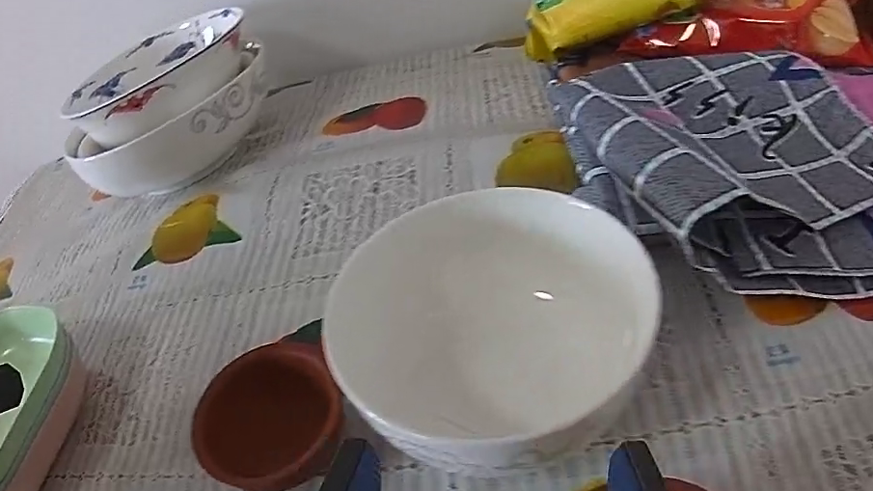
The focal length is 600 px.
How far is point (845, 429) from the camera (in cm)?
21.4
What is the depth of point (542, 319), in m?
0.26
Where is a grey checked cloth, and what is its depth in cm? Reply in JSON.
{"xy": [802, 169], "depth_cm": 28.8}
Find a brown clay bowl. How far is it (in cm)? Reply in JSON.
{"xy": [266, 420], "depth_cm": 24.4}
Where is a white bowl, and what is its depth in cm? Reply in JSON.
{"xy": [493, 323], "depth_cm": 25.9}
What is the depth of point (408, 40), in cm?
53.4
